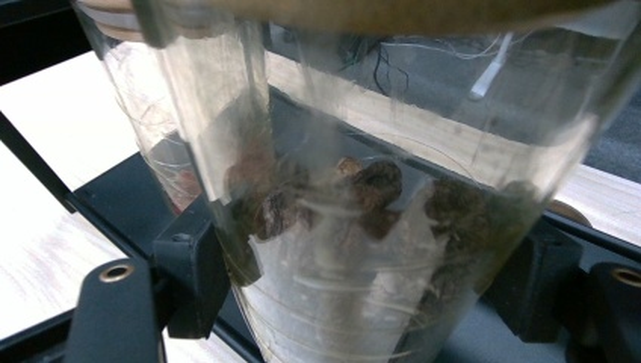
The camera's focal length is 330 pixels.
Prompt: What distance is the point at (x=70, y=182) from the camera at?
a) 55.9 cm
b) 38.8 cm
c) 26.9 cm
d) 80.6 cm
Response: c) 26.9 cm

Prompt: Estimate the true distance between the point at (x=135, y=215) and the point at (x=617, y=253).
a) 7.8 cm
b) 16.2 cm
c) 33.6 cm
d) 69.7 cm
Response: c) 33.6 cm

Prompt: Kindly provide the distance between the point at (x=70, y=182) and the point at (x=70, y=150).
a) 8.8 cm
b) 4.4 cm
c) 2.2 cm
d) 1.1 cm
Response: b) 4.4 cm

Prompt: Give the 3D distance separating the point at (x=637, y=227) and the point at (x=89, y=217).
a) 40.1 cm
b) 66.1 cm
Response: a) 40.1 cm

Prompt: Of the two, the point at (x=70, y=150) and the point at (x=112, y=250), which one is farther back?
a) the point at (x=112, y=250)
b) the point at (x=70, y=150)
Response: b) the point at (x=70, y=150)

